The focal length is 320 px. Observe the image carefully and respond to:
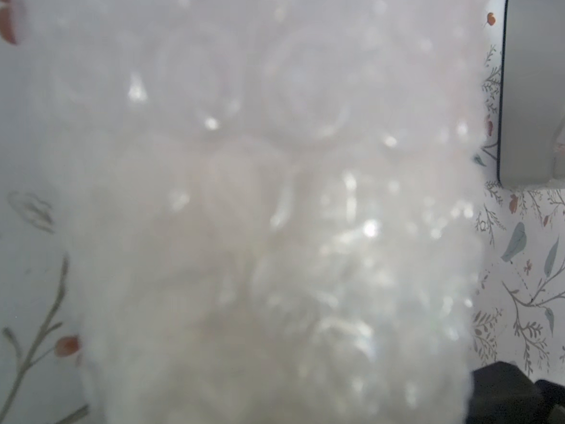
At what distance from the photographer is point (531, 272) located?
0.227 metres

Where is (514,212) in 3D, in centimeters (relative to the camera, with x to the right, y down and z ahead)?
(15.0, 0.0, 20.6)

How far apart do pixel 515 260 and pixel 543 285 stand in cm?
5.0

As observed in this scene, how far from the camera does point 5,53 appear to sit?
7.5 cm

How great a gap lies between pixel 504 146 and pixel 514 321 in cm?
11.8

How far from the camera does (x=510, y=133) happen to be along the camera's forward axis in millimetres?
178

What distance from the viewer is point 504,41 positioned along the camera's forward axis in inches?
6.84

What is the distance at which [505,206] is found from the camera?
0.651 feet

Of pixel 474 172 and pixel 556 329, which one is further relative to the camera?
pixel 556 329

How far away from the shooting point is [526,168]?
179 mm

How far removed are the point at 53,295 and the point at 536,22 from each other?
0.795 ft

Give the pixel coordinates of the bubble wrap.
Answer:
[275, 212]

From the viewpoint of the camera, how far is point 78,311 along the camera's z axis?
87mm

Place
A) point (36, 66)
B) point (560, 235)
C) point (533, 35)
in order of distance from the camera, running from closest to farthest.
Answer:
point (36, 66) < point (533, 35) < point (560, 235)

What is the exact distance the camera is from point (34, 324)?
8.3 centimetres

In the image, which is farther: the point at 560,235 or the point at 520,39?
the point at 560,235

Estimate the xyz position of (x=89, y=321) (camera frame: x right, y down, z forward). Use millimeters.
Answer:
(-51, 27, 86)
